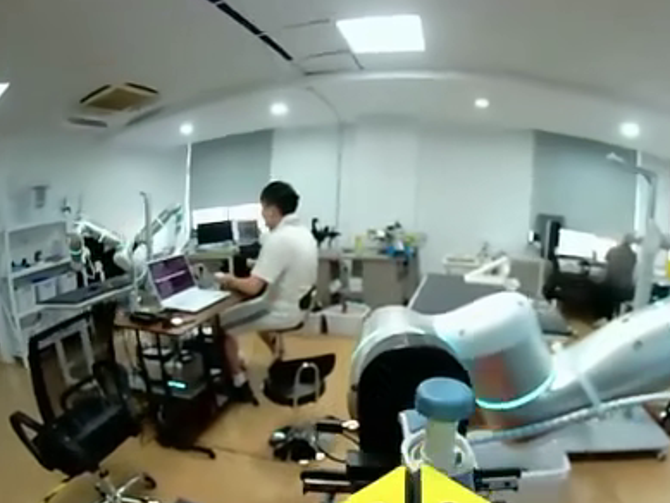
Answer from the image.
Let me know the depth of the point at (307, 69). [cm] The depth is 327.6 cm.
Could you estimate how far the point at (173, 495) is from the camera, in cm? Close to 132.2 cm.
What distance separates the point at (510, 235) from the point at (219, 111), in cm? Estimated: 406.6 cm.
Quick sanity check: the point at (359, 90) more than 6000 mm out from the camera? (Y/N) N.
